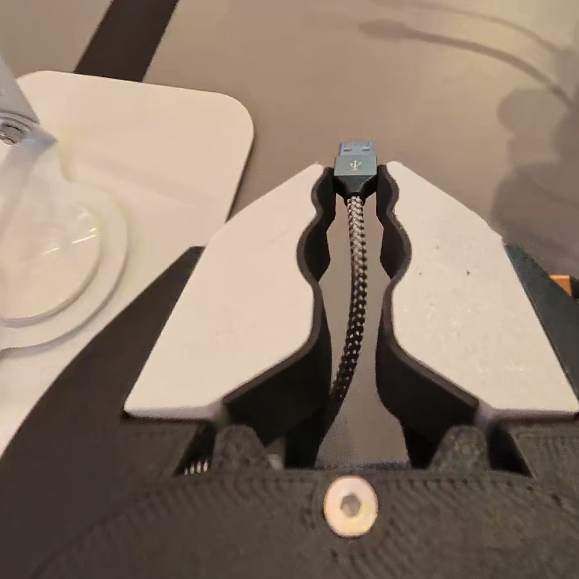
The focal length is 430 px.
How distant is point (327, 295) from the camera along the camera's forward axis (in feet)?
0.708

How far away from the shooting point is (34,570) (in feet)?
0.194

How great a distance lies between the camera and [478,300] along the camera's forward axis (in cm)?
7.7

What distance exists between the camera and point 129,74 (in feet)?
0.877

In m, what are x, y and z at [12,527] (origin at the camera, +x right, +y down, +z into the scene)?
(-0.031, 0.026, 0.063)

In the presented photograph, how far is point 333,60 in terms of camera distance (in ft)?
0.794

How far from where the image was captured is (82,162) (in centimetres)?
25.4

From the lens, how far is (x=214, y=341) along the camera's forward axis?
0.078 m

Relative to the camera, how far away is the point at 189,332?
0.080 meters

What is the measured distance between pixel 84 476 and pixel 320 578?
0.033 m

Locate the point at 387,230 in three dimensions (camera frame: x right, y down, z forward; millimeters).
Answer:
(23, -14, 97)

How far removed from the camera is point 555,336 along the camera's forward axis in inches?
2.77

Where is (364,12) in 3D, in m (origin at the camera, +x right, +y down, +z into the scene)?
(0.048, -0.178, 0.245)
